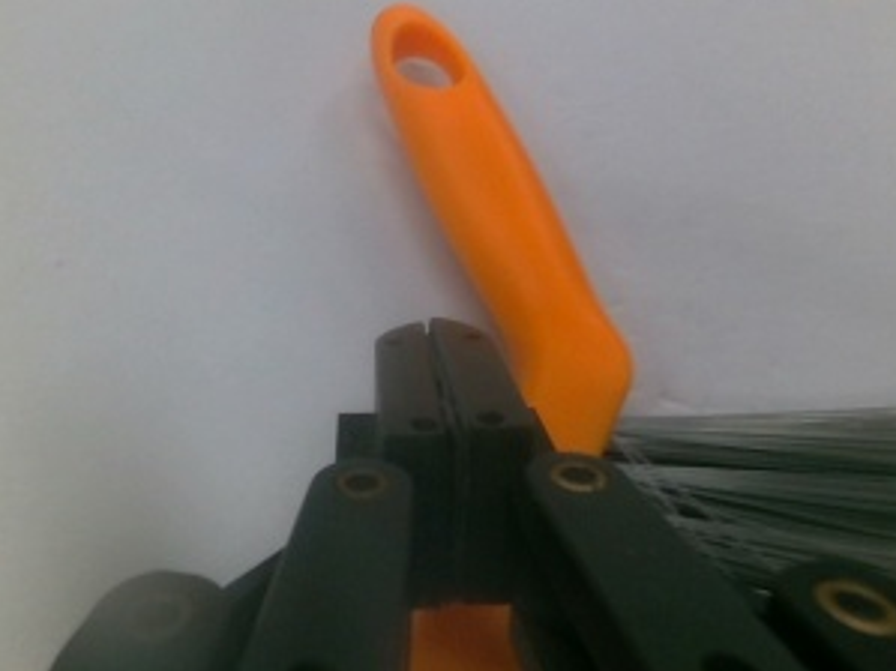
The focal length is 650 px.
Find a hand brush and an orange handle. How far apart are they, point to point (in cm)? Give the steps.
Hand brush: pixel (783, 489), depth ~ 9.5 cm
Orange handle: pixel (483, 190), depth ~ 13.0 cm
Gap in the image plane ~ 6.4 cm
Depth gap = 13.0 - 9.5 = 3.5 cm
Distance = sqrt(gap in the image plane**2 + depth gap**2) = sqrt(6.4**2 + 3.5**2) = 7.3 cm
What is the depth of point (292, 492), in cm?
12.0
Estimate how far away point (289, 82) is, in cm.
17.5
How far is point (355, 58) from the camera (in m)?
0.178
